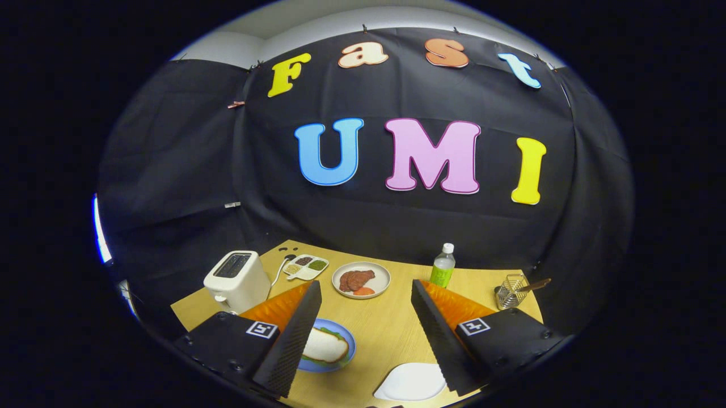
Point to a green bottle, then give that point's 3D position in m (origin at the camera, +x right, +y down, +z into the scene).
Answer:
[443, 266], at (0.204, 0.172, 0.458)

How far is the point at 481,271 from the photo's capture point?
0.602m

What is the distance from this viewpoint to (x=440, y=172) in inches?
24.66

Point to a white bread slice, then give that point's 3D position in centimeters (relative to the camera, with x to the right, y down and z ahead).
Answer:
(324, 345), at (-9.7, 34.4, 29.9)

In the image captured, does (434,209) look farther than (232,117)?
No

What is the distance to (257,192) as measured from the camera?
93.5 cm

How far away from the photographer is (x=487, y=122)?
1.667 feet

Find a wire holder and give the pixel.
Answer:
[512,290]

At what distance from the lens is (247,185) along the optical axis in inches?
36.01

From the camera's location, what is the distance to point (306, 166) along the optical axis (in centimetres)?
78.9

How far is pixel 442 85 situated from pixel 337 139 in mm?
503

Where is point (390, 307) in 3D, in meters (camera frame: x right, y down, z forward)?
(0.066, 0.328, 0.484)

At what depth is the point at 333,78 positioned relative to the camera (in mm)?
621

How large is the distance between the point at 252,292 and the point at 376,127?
76.4 centimetres

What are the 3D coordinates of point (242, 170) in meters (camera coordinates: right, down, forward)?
(-0.739, -0.278, 0.886)

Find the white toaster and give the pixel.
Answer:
(237,280)

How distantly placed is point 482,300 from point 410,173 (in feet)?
1.884

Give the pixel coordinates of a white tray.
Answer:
(411, 381)

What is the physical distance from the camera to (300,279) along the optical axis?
0.611m

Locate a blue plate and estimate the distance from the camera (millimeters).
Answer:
(349, 340), 337 millimeters

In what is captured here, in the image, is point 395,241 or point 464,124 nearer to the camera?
point 464,124

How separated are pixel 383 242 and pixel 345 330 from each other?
475 mm

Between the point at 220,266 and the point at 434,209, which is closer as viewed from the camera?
the point at 220,266
